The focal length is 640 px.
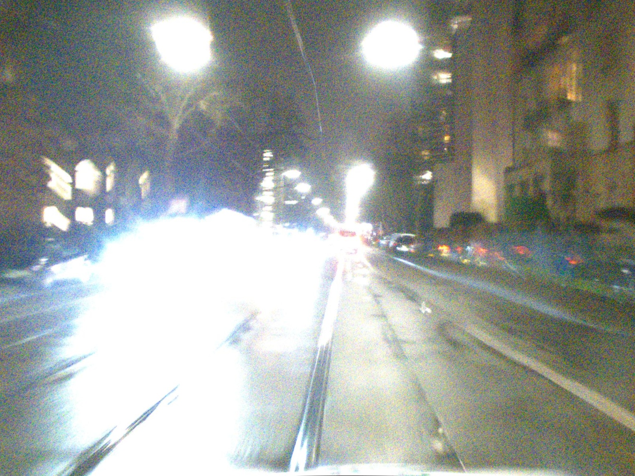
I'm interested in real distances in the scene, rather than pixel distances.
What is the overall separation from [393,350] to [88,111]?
71.4 feet

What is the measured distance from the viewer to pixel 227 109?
3164 cm

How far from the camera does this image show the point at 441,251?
138ft

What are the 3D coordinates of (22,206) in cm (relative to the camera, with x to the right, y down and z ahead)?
(-1771, -179, 3938)

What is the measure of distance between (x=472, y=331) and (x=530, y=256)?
13.2 meters

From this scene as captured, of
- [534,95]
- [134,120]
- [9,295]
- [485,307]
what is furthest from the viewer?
[534,95]

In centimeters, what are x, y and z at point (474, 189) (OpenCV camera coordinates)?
(1506, -449, 6096)

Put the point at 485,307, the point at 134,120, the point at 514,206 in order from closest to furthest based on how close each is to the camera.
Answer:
the point at 485,307
the point at 134,120
the point at 514,206

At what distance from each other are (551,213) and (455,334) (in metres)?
20.5

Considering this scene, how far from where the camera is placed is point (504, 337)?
937 cm

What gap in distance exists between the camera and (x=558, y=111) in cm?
3512

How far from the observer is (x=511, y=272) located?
23.0 meters

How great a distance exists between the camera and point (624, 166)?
90.9ft

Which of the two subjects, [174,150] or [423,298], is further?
[174,150]

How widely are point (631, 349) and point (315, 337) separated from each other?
14.5 feet

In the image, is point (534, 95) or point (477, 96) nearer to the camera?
point (534, 95)

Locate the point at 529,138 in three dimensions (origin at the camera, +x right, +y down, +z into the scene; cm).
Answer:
(1372, -615, 4086)

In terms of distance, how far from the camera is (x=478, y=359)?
7791 mm

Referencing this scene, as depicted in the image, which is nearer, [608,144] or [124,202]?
[608,144]

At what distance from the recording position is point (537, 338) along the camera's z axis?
920 cm

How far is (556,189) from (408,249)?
20920 millimetres

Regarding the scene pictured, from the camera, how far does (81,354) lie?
853 centimetres

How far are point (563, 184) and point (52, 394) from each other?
29.7 metres
